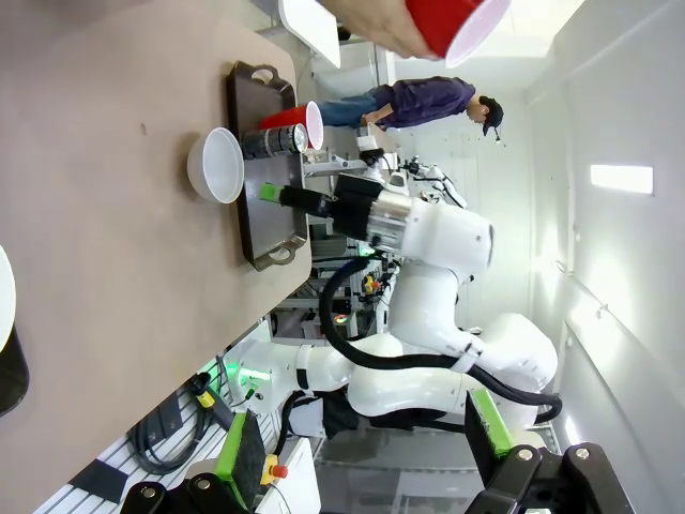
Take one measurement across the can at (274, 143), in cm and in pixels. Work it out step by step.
True span: about 4.7 cm
Opposite edges: (273, 128), (276, 155)
Span in the image = sqrt((276 - 273)^2 + (155 - 128)^2) = 27 px
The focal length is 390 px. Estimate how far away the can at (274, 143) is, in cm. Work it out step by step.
Depth = focal length * true span / span in the image = 390 * 4.7 / 27 = 67.9 cm
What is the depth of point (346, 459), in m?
3.127
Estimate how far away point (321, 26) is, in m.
1.151
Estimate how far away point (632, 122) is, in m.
2.100
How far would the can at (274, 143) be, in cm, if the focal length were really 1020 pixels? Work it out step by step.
Depth = focal length * true span / span in the image = 1020 * 4.7 / 27 = 177.6 cm
